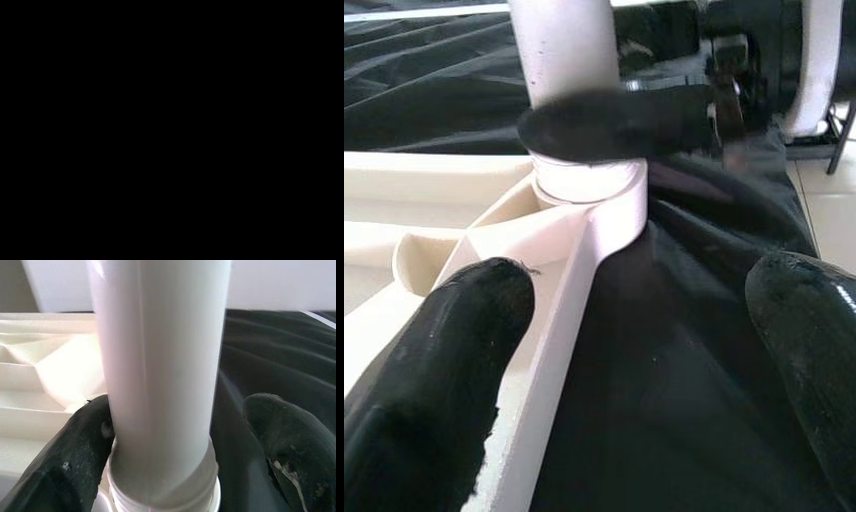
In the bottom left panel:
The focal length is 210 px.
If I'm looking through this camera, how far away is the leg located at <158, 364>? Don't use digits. Six centimetres
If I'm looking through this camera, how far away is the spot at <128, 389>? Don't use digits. Six centimetres
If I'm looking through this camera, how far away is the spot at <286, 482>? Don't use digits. Seven centimetres
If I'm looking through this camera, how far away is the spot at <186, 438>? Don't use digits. Seven centimetres
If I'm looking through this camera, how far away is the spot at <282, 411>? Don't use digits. Eight centimetres
